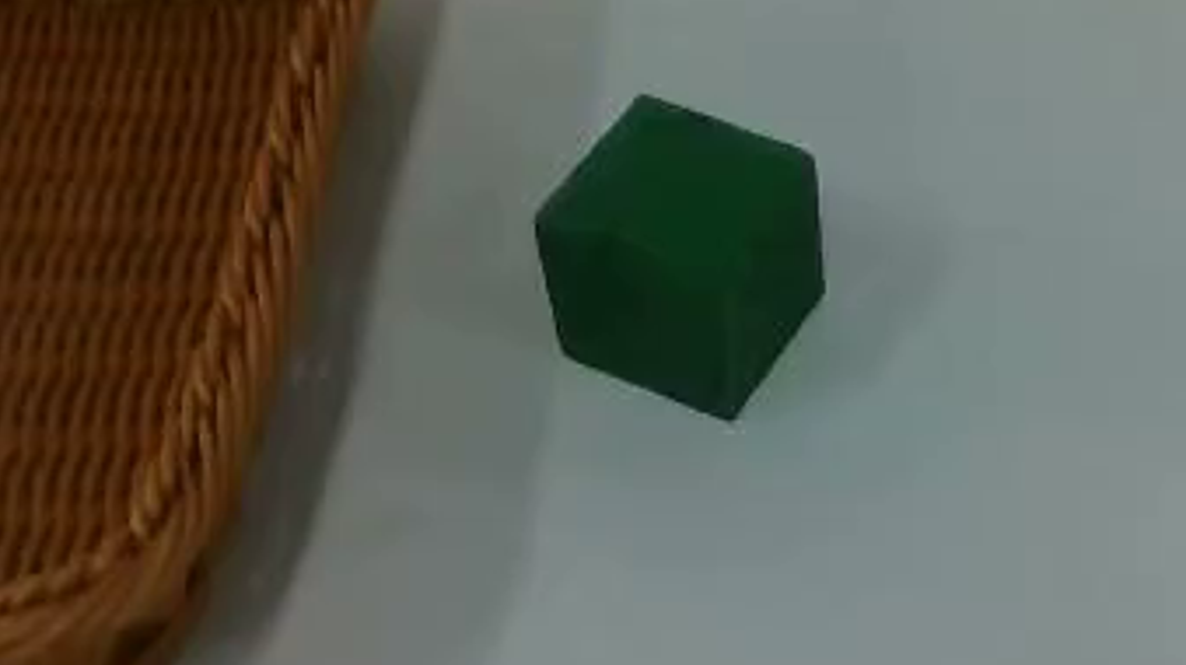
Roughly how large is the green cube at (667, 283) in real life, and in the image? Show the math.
Physical span ≈ 6.5 cm
Endpoints: (630, 378), (730, 128)
Span in the image = √((730 − 630)² + (378 − 128)²) = 269 px
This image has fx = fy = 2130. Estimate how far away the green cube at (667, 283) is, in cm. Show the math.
Depth = focal length × physical span / span in the image = 2130 × 6.5 / 269 = 51.5 cm
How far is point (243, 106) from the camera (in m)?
0.580
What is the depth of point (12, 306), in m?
0.535
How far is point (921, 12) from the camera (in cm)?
61.0
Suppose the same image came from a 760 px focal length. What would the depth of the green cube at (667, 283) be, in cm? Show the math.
Depth = focal length × physical span / span in the image = 760 × 6.5 / 269 = 18.4 cm
